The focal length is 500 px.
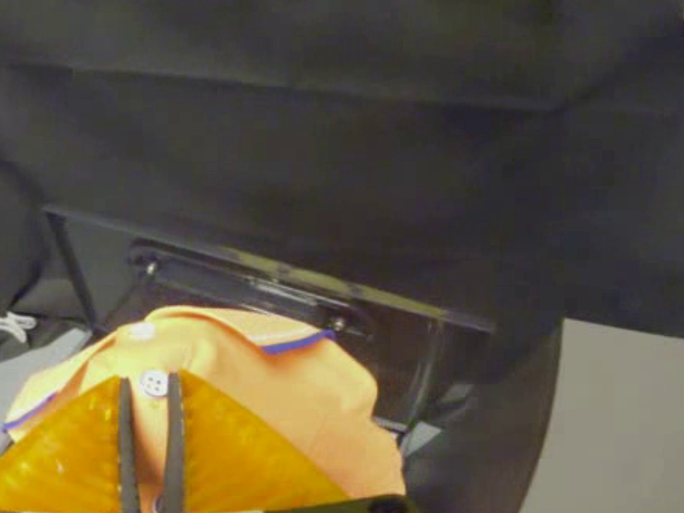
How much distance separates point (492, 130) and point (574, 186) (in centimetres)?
16.4

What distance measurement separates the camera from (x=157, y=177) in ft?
2.428

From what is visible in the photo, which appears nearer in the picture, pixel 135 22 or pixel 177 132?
pixel 135 22

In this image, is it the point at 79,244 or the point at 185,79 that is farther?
the point at 185,79

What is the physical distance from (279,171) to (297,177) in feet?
0.086

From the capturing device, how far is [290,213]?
76.2cm

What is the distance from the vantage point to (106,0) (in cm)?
47.3

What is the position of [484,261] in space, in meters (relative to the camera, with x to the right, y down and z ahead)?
(0.233, 0.016, 0.783)

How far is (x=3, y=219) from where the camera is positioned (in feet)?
2.954

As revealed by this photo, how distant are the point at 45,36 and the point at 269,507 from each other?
2.282 feet

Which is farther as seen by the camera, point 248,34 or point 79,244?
point 248,34

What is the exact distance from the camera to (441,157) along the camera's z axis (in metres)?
0.626

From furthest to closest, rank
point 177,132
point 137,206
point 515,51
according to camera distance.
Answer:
point 137,206, point 177,132, point 515,51

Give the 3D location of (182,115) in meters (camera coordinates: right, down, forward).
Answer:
(-0.211, -0.220, 0.627)

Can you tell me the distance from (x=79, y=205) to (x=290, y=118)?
49.8cm

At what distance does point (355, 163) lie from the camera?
0.655 metres

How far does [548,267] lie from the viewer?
0.769 meters

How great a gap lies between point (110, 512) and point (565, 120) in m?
0.615

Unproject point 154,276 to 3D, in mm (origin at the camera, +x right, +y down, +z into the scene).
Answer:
(-148, 21, 380)

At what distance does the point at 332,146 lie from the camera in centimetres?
63.7

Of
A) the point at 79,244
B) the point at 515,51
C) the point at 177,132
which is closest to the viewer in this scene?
the point at 79,244

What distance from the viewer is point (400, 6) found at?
45.8 cm

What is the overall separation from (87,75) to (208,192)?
280 mm
